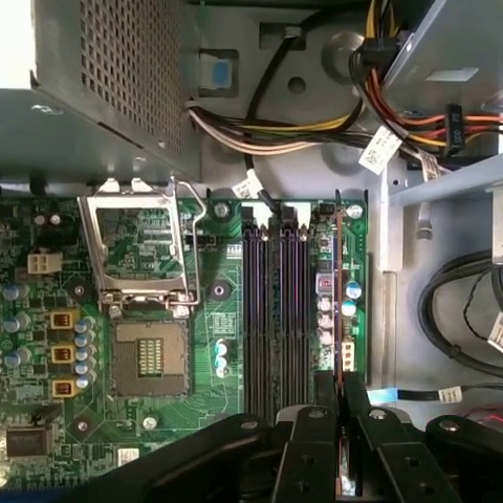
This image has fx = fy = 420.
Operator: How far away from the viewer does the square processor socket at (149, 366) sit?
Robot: Around 22.5 centimeters.
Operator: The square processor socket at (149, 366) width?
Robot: 4.0 centimeters, roughly.
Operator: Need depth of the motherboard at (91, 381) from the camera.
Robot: The depth is 22.4 centimeters.
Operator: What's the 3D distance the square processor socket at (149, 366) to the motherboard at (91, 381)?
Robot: Around 3.2 centimeters, point to point.
